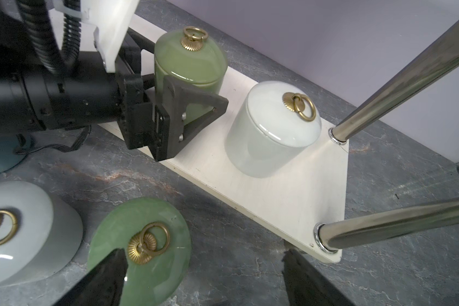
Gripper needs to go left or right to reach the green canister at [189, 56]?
Looks like left.
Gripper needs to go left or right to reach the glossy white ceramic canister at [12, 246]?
Looks like left.
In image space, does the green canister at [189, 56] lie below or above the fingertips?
The green canister at [189, 56] appears above the fingertips in the image.
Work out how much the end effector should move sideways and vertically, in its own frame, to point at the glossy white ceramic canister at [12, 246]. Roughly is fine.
You'd move 14 centimeters to the left and 3 centimeters down.
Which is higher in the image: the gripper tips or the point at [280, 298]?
In the image, the gripper tips appear higher than the point at [280, 298].
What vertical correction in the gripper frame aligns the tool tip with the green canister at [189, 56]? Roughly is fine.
The up/down move of the end effector in its own frame that lines it up with the green canister at [189, 56] is 9 centimeters up.
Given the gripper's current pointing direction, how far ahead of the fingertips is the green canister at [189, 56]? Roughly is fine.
Approx. 12 centimeters.
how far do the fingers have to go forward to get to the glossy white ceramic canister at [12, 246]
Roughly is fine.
Still 3 centimeters.
